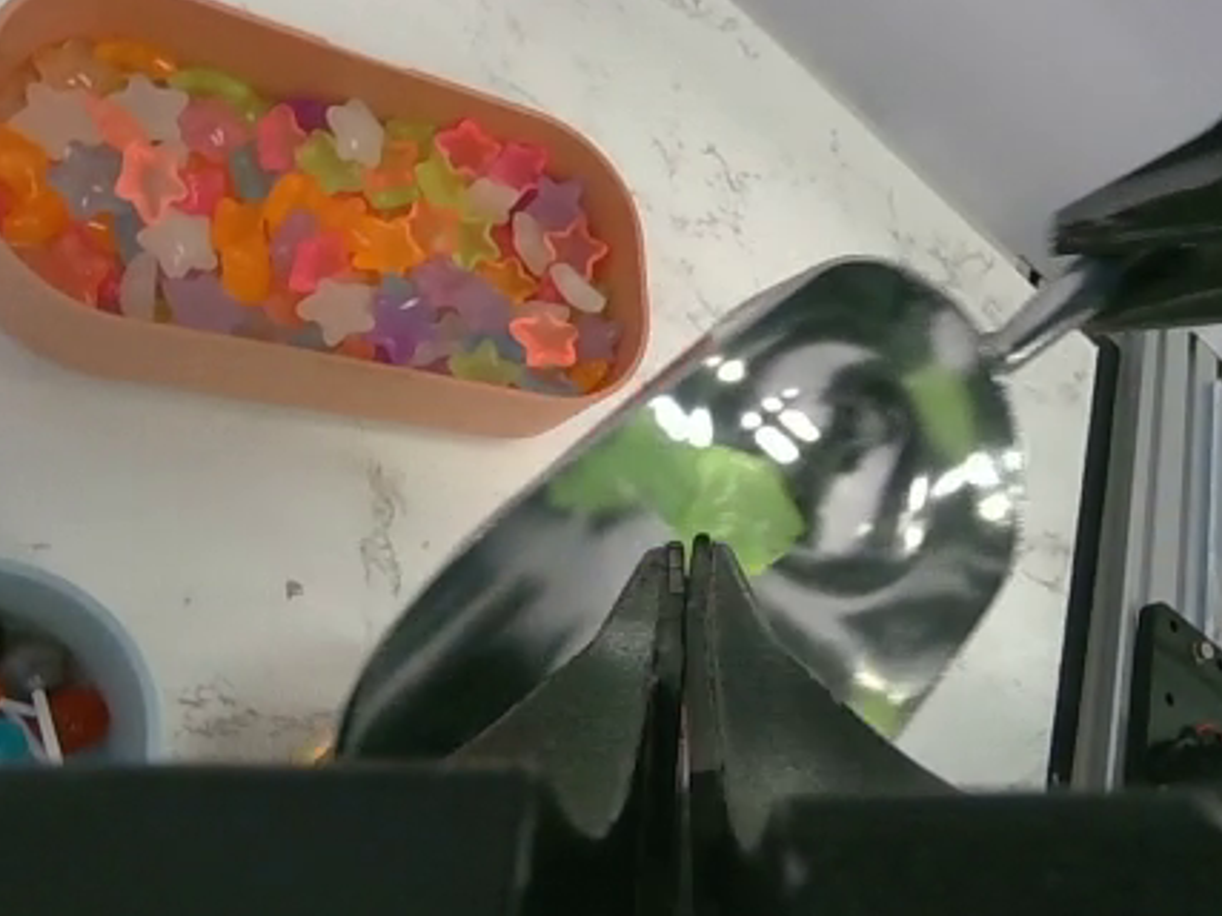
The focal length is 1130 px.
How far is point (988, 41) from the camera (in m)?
0.567
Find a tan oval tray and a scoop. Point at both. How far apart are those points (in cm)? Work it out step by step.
Tan oval tray: pixel (81, 4), depth ~ 28.9 cm
Scoop: pixel (837, 439), depth ~ 17.2 cm
Offset across the image ~ 21.3 cm
Depth offset = 28.9 - 17.2 = 11.7 cm
Straight-line distance = sqrt(offset across the image**2 + depth offset**2) = sqrt(21.3**2 + 11.7**2) = 24.3 cm
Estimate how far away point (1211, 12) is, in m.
0.523
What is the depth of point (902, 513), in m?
0.172
